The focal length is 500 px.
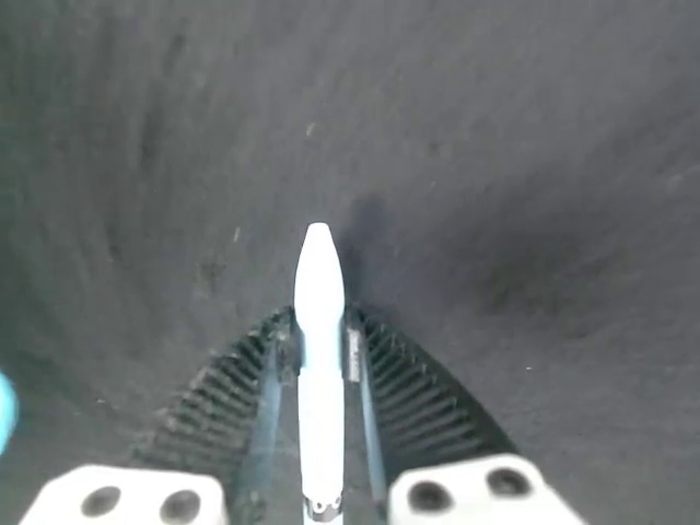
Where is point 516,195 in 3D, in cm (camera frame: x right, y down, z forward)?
(4.2, -1.5, 12.0)

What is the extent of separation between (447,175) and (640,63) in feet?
0.15

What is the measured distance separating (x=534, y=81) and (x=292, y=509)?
0.17 m

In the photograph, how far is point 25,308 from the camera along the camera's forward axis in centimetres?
15.1

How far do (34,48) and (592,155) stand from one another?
13.1 cm

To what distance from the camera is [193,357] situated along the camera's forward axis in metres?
0.15

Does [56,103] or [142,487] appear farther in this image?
[56,103]

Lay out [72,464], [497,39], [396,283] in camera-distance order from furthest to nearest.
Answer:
[72,464]
[396,283]
[497,39]

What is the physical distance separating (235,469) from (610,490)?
0.474ft

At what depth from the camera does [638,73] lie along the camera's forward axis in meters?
0.10

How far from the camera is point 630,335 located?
137mm

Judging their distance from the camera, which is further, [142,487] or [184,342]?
[184,342]

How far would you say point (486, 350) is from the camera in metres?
0.14

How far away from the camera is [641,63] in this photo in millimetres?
104

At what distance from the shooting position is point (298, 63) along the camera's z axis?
111 millimetres

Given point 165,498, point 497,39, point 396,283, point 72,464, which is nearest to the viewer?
point 165,498

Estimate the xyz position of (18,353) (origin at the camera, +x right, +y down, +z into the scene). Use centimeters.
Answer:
(-10.5, 3.1, 16.0)

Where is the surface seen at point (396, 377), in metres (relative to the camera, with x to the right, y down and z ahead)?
(0.011, 0.025, 0.104)

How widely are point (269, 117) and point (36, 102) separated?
0.06 metres

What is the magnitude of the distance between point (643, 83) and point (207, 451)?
11.4 cm

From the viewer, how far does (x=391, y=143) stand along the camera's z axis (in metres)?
0.12

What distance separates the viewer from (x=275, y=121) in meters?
0.12

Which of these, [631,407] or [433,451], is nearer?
[433,451]
